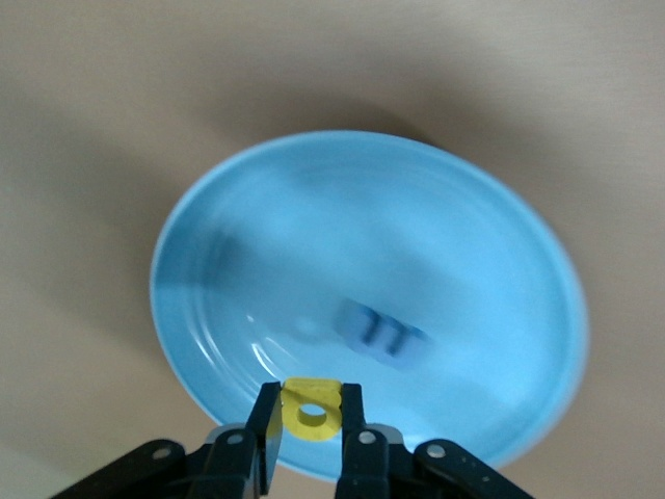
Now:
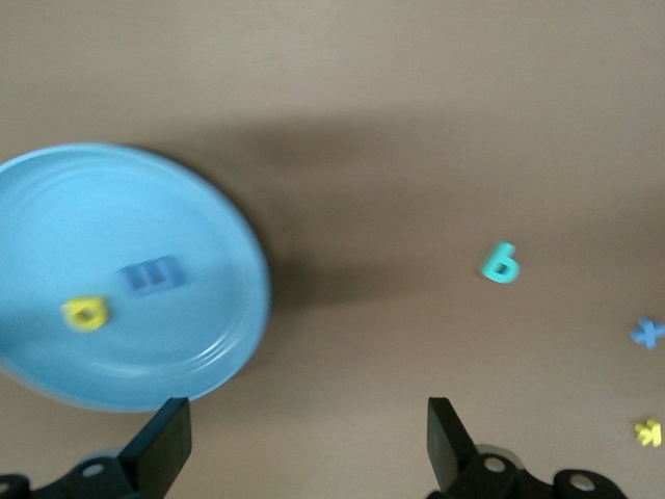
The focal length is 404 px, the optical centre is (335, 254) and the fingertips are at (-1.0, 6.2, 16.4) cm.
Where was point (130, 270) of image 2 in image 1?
[371, 317]
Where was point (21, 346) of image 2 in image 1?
[172, 283]
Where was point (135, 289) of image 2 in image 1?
[363, 340]
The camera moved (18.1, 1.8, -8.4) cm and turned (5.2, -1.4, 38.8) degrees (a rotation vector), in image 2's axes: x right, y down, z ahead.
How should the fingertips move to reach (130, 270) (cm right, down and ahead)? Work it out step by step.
In image 1: (371, 317)
Lens distortion: small
With the camera's turn undone = (371, 317) rotated by (-5.2, 1.4, -38.8) degrees = (425, 312)
Disparity in x = 425 − 130 = 295 px
Pixels from centre = 425 − 335 = 90 px
Depth = (focal length × move right − pixels from centre × move ahead) ÷ disparity = (404 × 18.1 − 90 × (-8.4)) ÷ 295 = (7312.4 − (-756)) ÷ 295 = 8068.4 ÷ 295 = 27.4 cm
Right of the camera = (x − centre x) × depth ÷ focal length = (130 − 335) × 27.4 ÷ 404 = -13.9 cm
Down from the camera = (y − centre y) × depth ÷ focal length = (270 − 254) × 27.4 ÷ 404 = 1.1 cm
Offset = (right, down, depth) − fingertips = (-13.9, 1.1, 27.4) − (-1.0, 6.2, 16.4) = (-12.9, -5.1, 11.0) cm
Would the fingertips close on that exact spot? no
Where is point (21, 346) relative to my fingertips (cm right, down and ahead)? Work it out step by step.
In image 1: (172, 283)
Lens distortion: small
With the camera's turn undone = (172, 283) rotated by (-5.2, 1.4, -38.8) degrees = (246, 411)
Disparity in x = 246 − 21 = 225 px
Pixels from centre = 246 − 335 = -89 px
Depth = (focal length × move right − pixels from centre × move ahead) ÷ disparity = (404 × 18.1 − (-89) × (-8.4)) ÷ 225 = (7312.4 − 747.6) ÷ 225 = 6564.8 ÷ 225 = 29.2 cm
Right of the camera ≈ -23.0 cm
Down from the camera ≈ 6.8 cm
Offset = (right, down, depth) − fingertips = (-23.0, 6.8, 29.2) − (-1.0, 6.2, 16.4) = (-22.0, 0.6, 12.8) cm
Would the fingertips close on that exact spot? no
